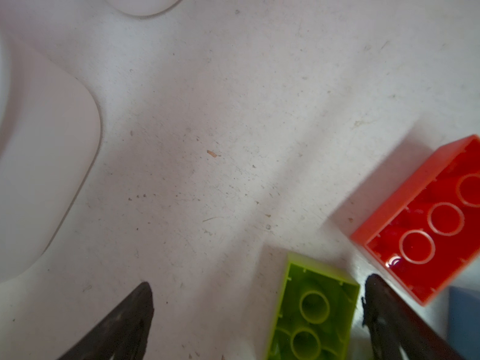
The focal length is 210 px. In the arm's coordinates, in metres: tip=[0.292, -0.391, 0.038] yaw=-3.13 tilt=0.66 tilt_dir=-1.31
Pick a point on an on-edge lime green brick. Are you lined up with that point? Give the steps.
On-edge lime green brick: at (317, 298)
Where the gripper would land, going straight down: (248, 280)
Gap right in the picture ~ 0.036 m
Gap up in the picture ~ -0.002 m
Picture right, in the arm's axes = (cos(yaw), sin(yaw)) = (cos(-3.13), sin(-3.13)) = (-1.000, -0.012)
Picture up, in the arm's axes = (-sin(yaw), cos(yaw)) = (0.012, -1.000)
Move = gap right * picture right + gap up * picture up = 0.036 * (-1.000, -0.012) + (-0.002) * (0.012, -1.000) = (-0.036, 0.002) m
Target = tip + move = (0.292, -0.391) + (-0.036, 0.002) = (0.256, -0.389) m
Distance to move = sqrt((-0.036)**2 + 0.002**2) = 0.036 m
Lined up (within 0.02 m)? 0.036 >= 0.02, so no
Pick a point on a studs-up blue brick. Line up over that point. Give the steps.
Studs-up blue brick: at (474, 320)
Where the gripper would land, going straight down: (248, 280)
Gap right in the picture ~ 0.101 m
Gap up in the picture ~ -0.008 m
Picture right, in the arm's axes = (cos(yaw), sin(yaw)) = (cos(-3.13), sin(-3.13)) = (-1.000, -0.012)
Picture up, in the arm's axes = (-sin(yaw), cos(yaw)) = (0.012, -1.000)
Move = gap right * picture right + gap up * picture up = 0.101 * (-1.000, -0.012) + (-0.008) * (0.012, -1.000) = (-0.101, 0.007) m
Target = tip + move = (0.292, -0.391) + (-0.101, 0.007) = (0.191, -0.384) m
Distance to move = sqrt((-0.101)**2 + 0.007**2) = 0.101 m
Lined up before the move (within 0.02 m)? 0.101 >= 0.02, so no
